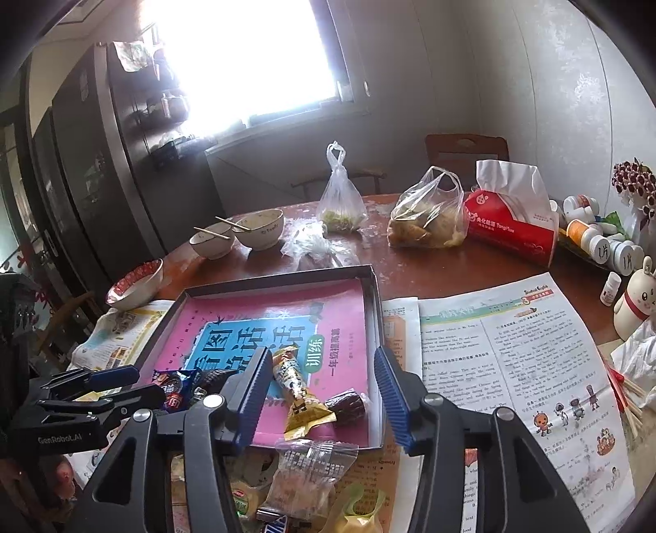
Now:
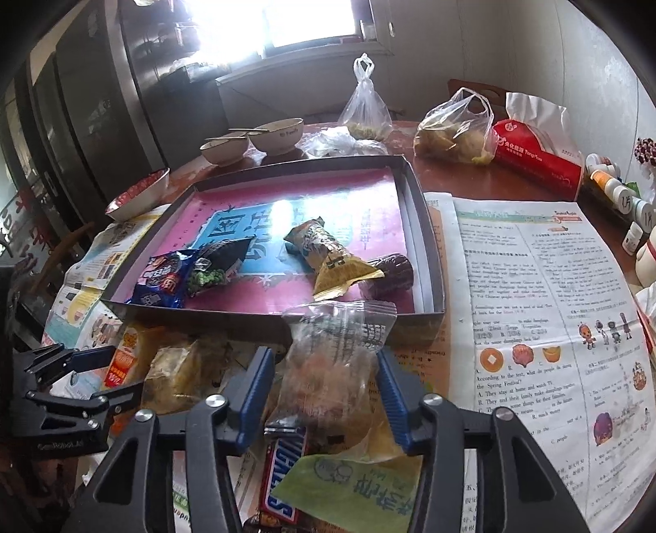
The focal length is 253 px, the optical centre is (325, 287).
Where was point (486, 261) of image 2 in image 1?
[444, 370]
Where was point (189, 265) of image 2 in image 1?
[188, 386]
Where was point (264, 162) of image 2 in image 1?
[250, 259]
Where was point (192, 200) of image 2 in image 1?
[185, 306]
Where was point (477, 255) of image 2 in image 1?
[436, 366]
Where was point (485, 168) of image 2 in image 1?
[458, 249]
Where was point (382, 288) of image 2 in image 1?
[338, 423]
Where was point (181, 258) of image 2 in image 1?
[182, 379]
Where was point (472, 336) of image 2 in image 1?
hidden
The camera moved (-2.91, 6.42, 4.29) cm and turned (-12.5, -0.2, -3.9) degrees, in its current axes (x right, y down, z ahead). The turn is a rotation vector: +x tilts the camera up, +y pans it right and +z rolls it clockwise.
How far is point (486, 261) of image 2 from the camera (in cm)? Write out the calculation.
Match in image 1: (444, 370)
Lens distortion: too large to triangulate
Depth by eye ≈ 19.1 cm
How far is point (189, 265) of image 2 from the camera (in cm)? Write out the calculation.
Match in image 1: (188, 386)
Lens distortion: too large to triangulate
Depth by eye ≈ 20.5 cm
